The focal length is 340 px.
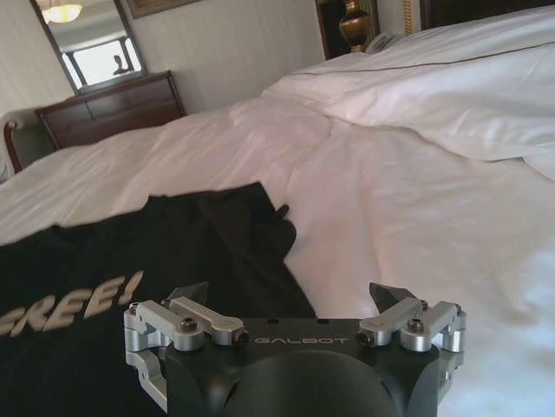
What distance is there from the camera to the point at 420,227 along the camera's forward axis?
33.2 centimetres

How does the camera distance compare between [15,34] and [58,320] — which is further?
[15,34]

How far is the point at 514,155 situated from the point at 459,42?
1.307 feet

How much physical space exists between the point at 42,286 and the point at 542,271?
0.514 meters

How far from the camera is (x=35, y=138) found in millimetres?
2824

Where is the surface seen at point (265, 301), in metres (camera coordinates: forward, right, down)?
(0.291, -0.007, 0.077)

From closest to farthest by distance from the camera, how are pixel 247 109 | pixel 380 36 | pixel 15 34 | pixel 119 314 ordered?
1. pixel 119 314
2. pixel 247 109
3. pixel 380 36
4. pixel 15 34

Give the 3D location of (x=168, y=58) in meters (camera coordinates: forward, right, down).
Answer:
(3.230, -1.004, -1.458)

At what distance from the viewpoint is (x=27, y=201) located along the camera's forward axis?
2.798ft

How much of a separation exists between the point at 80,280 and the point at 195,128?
841 mm

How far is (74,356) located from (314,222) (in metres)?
0.265

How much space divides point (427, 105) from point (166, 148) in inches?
27.56

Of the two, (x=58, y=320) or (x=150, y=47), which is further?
(x=150, y=47)

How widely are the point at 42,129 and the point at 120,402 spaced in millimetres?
3359

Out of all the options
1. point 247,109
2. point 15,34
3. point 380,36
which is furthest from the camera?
point 15,34

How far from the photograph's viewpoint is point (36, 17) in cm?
288.8

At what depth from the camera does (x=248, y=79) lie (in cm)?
344.9

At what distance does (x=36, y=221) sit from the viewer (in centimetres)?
64.2

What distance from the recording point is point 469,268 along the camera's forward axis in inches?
10.63

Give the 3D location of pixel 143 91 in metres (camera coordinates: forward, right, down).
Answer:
(2.864, -1.102, -1.013)

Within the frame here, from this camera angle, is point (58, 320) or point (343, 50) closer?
point (58, 320)

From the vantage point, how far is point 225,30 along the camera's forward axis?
3.244 m

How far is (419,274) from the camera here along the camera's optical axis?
0.913 feet
